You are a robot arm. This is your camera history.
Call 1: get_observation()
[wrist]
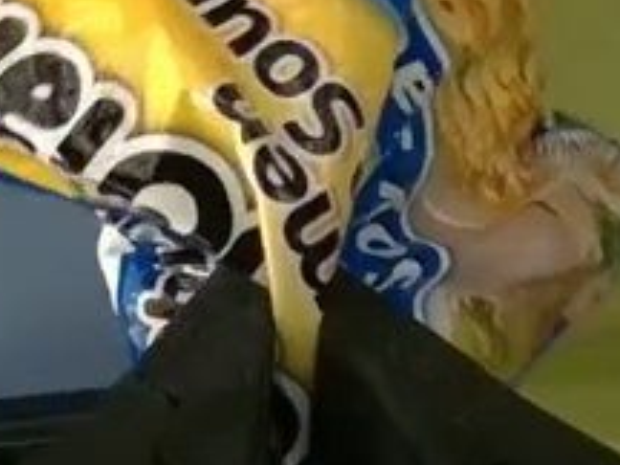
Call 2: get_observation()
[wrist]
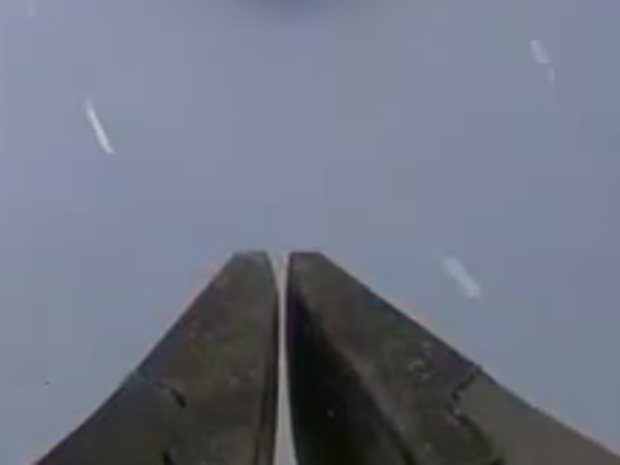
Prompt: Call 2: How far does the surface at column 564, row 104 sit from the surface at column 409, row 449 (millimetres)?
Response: 247

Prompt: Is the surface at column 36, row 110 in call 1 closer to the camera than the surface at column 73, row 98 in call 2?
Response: yes

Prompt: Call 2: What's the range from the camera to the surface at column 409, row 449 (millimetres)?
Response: 66

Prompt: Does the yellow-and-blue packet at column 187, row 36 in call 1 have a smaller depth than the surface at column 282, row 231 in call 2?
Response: yes

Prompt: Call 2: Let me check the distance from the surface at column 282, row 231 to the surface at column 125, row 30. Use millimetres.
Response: 76

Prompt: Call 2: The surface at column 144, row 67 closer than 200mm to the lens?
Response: no

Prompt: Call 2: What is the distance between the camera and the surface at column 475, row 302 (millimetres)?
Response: 288

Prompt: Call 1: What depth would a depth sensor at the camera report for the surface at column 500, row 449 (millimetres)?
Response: 66

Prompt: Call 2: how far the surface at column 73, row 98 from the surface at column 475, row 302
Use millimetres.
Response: 133

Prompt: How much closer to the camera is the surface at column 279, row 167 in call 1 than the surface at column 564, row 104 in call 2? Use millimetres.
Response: 202

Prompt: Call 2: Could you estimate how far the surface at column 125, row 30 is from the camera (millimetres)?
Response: 270

